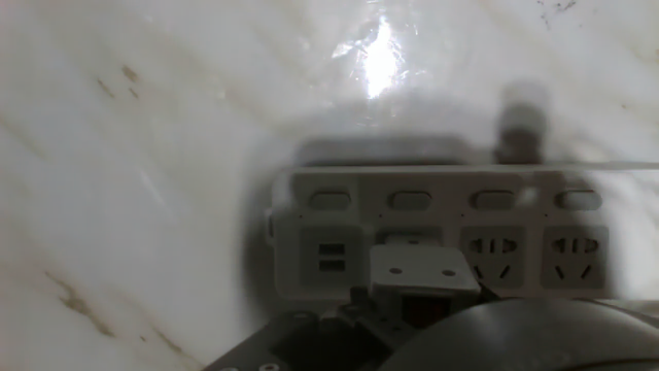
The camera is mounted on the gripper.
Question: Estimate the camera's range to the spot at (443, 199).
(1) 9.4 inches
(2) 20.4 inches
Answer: (1)

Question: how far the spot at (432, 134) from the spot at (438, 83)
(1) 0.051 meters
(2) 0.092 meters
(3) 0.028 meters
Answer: (3)

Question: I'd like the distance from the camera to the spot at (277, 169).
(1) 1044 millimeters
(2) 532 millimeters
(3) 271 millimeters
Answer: (3)

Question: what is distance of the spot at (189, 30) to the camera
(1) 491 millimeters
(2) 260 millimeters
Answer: (2)

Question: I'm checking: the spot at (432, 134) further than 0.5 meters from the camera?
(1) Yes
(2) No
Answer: (2)

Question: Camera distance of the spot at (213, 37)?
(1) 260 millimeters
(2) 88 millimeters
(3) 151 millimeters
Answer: (1)

